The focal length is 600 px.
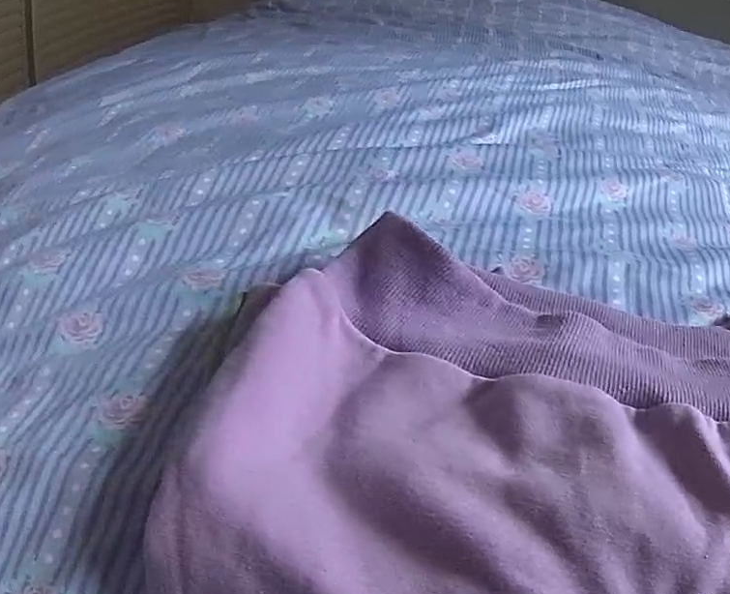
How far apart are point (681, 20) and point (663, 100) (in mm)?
1034

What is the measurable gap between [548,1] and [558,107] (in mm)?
895

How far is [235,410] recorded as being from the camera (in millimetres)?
187

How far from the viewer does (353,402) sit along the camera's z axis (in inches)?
8.69

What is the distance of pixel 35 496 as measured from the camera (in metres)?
0.194

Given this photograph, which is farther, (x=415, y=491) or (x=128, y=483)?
(x=128, y=483)

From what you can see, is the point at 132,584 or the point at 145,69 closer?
the point at 132,584

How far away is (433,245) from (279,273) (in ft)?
0.269

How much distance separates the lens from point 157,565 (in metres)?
0.151

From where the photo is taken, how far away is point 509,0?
4.066ft

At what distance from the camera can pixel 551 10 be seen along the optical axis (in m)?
1.211

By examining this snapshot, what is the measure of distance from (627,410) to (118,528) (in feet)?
0.627

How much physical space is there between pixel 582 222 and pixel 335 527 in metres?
0.264

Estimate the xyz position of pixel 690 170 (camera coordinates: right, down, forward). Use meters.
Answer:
(0.275, -0.126, 0.461)

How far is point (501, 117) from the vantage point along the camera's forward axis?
520 millimetres

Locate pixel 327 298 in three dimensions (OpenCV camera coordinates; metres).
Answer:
(-0.016, 0.000, 0.248)

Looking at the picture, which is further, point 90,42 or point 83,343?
point 90,42

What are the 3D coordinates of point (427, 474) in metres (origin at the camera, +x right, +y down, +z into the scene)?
(0.019, 0.055, 0.178)

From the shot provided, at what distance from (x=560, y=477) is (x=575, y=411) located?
33 mm

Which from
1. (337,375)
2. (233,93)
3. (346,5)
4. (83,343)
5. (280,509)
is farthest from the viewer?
(346,5)

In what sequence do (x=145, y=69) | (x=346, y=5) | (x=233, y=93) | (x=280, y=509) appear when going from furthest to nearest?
(x=346, y=5) → (x=145, y=69) → (x=233, y=93) → (x=280, y=509)

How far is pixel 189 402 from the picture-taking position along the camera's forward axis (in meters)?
0.232

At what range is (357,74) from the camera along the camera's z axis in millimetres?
630
